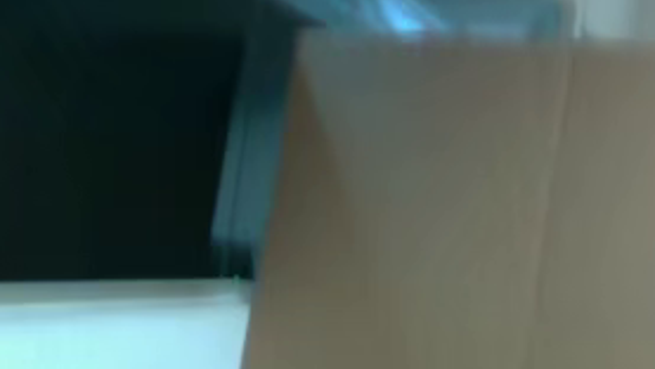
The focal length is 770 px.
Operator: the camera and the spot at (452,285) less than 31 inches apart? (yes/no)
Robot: No
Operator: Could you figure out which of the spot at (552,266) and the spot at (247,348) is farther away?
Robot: Comparing the spot at (247,348) and the spot at (552,266), the more distant object is the spot at (247,348).
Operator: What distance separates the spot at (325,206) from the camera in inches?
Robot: Relative to the camera, the spot at (325,206) sits at a depth of 43.4 inches.
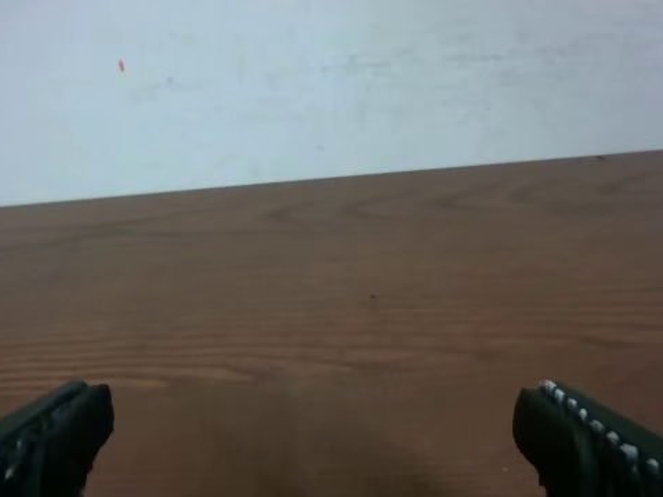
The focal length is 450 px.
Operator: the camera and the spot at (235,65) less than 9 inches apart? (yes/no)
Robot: No
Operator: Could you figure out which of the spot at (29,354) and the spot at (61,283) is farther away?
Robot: Comparing the spot at (61,283) and the spot at (29,354), the more distant object is the spot at (61,283).
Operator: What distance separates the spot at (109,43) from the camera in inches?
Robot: Relative to the camera, the spot at (109,43) sits at a depth of 20.3 inches.
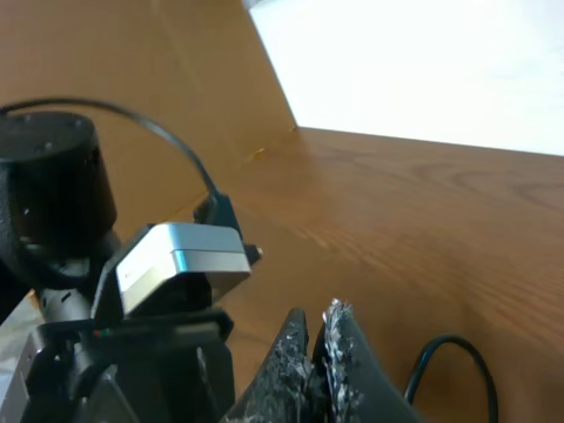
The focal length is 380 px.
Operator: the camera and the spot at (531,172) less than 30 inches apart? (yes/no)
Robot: Yes
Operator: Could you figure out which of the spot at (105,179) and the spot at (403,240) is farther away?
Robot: Comparing the spot at (403,240) and the spot at (105,179), the more distant object is the spot at (403,240).
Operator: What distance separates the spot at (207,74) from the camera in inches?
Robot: Relative to the camera, the spot at (207,74) sits at a depth of 39.5 inches.
